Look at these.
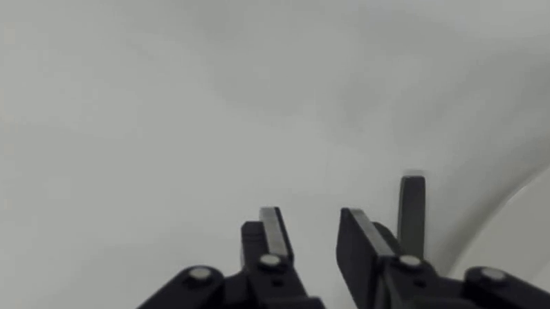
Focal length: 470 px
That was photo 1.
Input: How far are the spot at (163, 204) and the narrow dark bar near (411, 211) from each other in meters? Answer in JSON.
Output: {"estimate_m": 0.11}
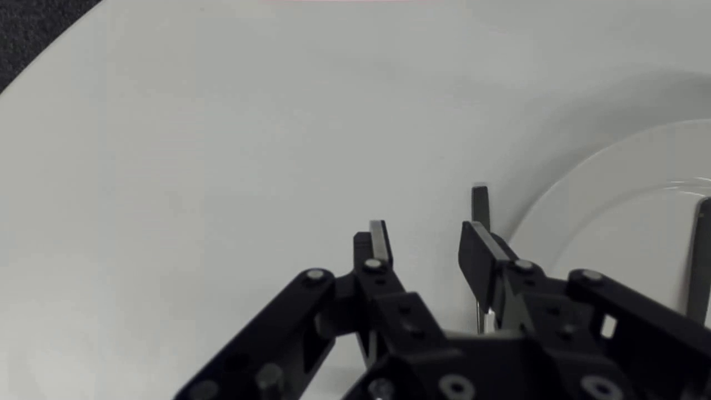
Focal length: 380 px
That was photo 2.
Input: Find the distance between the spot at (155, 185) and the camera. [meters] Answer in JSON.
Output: {"estimate_m": 0.26}
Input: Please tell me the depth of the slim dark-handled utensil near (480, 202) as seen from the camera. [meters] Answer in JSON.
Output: {"estimate_m": 0.26}
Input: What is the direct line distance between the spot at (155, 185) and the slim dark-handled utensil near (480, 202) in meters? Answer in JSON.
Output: {"estimate_m": 0.22}
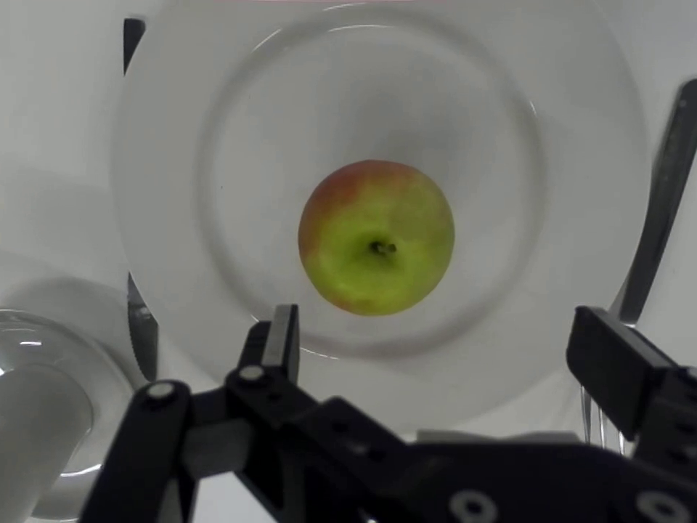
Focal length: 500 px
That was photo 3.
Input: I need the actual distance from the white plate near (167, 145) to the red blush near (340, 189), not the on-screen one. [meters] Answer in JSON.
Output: {"estimate_m": 0.11}
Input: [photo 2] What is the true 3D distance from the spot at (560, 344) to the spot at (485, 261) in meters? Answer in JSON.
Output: {"estimate_m": 0.06}
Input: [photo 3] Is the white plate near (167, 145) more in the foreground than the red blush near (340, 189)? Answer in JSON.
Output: {"estimate": false}
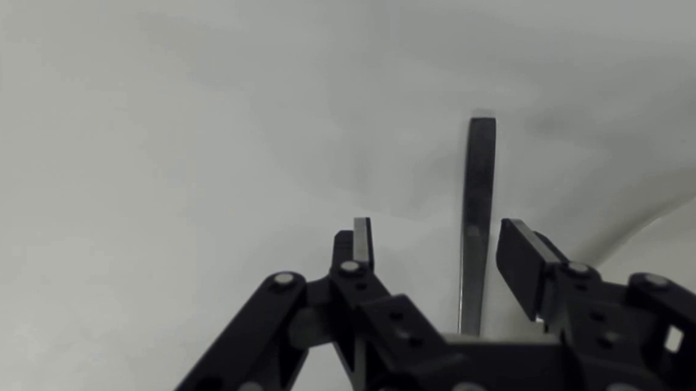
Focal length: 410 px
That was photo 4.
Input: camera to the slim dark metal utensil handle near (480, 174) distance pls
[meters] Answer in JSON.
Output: {"estimate_m": 0.17}
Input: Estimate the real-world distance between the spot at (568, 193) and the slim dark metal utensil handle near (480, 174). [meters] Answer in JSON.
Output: {"estimate_m": 0.04}
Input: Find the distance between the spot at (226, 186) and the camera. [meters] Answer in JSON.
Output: {"estimate_m": 0.19}
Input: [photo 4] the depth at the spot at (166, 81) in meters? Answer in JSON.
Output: {"estimate_m": 0.18}
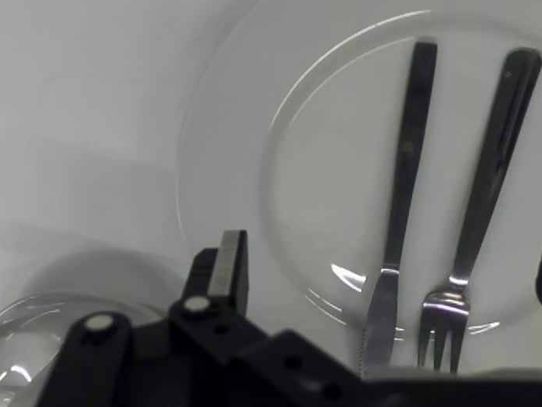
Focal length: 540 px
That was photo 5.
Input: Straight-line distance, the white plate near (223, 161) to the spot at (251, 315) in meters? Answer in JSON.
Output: {"estimate_m": 0.09}
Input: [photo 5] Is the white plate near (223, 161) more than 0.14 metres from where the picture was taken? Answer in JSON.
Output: {"estimate": true}
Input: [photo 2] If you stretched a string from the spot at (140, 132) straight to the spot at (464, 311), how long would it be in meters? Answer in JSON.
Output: {"estimate_m": 0.26}
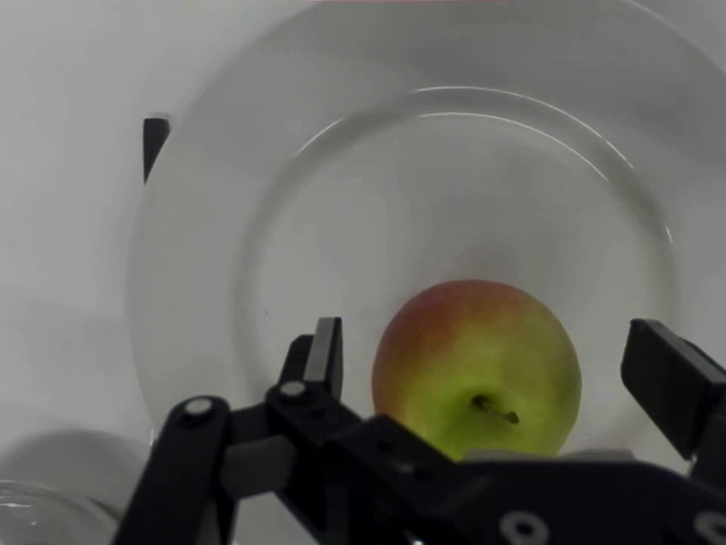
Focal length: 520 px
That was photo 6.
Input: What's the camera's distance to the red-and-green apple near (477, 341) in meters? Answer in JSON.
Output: {"estimate_m": 0.15}
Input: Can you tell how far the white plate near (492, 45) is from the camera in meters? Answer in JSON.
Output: {"estimate_m": 0.20}
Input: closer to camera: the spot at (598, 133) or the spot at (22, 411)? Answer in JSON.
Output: {"estimate": "spot at (598, 133)"}
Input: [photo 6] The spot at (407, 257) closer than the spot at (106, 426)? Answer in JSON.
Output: {"estimate": true}
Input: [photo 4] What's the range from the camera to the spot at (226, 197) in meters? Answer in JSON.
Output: {"estimate_m": 0.19}
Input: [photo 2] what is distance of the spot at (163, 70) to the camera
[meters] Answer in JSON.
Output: {"estimate_m": 0.24}
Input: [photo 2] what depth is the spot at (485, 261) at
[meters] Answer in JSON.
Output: {"estimate_m": 0.14}
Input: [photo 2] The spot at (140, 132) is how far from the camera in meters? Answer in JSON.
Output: {"estimate_m": 0.25}
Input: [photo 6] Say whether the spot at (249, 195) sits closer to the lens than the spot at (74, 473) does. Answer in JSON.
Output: {"estimate": true}
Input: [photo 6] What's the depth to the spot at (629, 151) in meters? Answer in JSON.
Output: {"estimate_m": 0.20}
